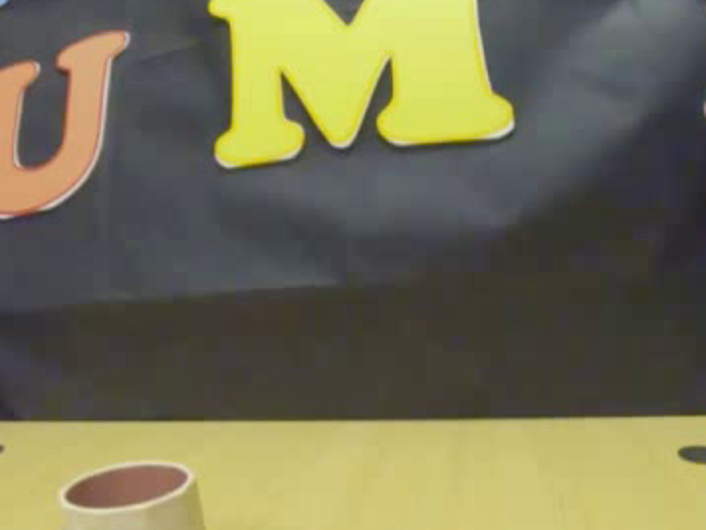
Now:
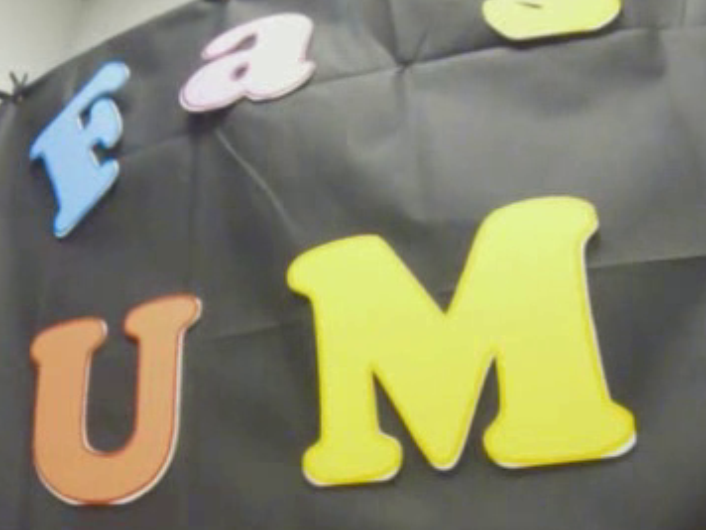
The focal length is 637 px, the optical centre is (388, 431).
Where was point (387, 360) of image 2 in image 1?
[294, 62]
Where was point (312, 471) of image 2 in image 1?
[223, 155]
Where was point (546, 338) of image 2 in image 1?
[437, 43]
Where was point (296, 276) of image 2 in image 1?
[217, 4]
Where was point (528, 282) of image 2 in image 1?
[424, 2]
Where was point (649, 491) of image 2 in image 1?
[524, 168]
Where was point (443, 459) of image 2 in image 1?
[340, 138]
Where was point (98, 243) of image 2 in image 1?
[34, 5]
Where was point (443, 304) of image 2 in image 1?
[347, 19]
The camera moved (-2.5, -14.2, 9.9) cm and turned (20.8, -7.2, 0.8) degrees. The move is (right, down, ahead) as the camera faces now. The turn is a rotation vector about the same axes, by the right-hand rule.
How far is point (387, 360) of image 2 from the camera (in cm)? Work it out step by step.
Same point in image 1: (294, 62)
Lens distortion: too large to triangulate
Estimated depth ≈ 67.0 cm
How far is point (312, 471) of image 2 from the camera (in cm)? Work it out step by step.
Same point in image 1: (223, 155)
Lens distortion: too large to triangulate
Estimated depth ≈ 67.5 cm
